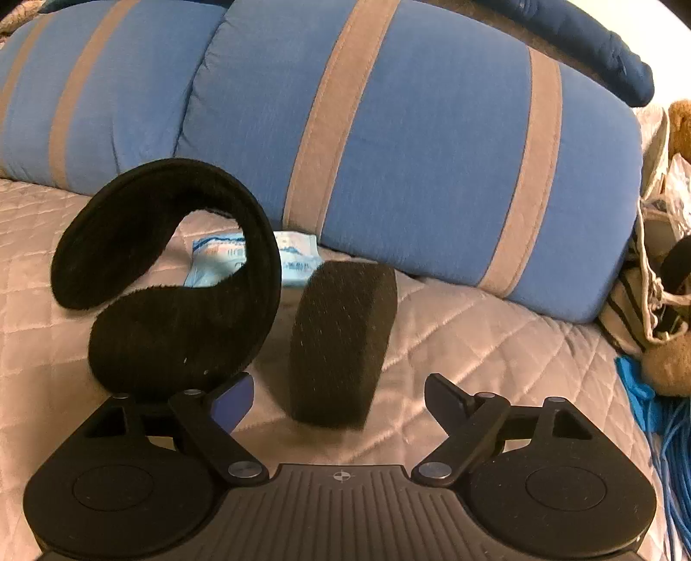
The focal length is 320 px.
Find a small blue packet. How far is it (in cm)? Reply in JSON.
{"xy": [289, 255], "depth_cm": 28.8}
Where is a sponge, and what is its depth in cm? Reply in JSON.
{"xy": [343, 340], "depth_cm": 16.3}
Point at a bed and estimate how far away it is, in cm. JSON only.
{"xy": [496, 345], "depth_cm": 24.9}
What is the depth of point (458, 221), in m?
0.303
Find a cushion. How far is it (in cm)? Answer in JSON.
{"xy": [410, 143], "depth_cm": 28.2}
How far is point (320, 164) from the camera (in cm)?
29.8
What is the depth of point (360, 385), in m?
0.160
